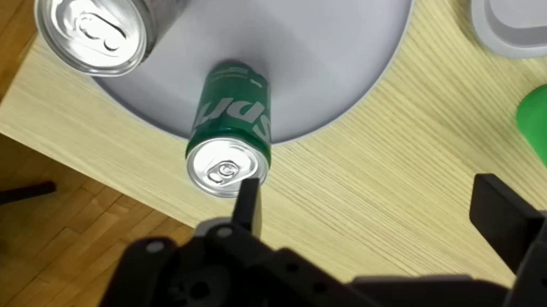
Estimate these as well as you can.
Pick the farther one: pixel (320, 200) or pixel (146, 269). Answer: Pixel (320, 200)
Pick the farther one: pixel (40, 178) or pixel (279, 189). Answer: Pixel (40, 178)
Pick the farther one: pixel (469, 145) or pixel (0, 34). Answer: Pixel (0, 34)
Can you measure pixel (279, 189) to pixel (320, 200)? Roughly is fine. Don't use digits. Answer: Forty-six millimetres
